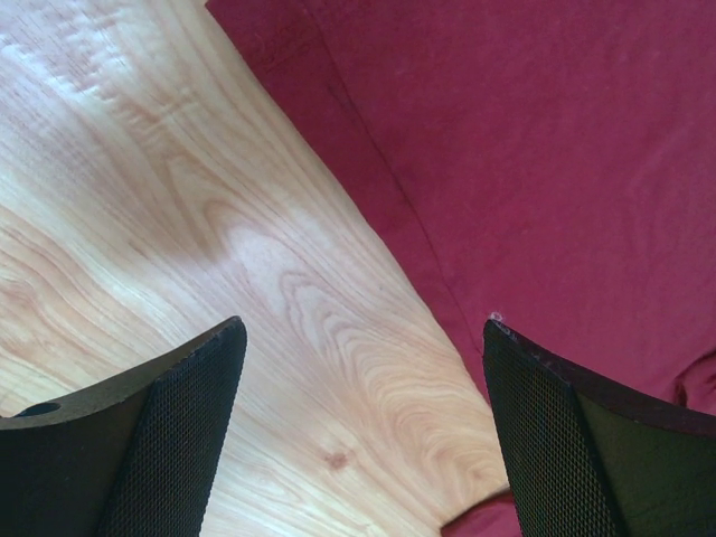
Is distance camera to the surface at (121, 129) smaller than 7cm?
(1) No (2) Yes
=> 1
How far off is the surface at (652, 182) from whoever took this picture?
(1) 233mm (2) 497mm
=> 1
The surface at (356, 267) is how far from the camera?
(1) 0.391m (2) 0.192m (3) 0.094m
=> 2
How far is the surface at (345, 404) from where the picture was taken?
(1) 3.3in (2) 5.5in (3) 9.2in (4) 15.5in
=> 3
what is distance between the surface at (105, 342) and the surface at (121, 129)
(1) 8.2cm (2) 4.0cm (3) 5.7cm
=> 1
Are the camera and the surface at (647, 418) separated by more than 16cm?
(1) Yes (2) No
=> 2
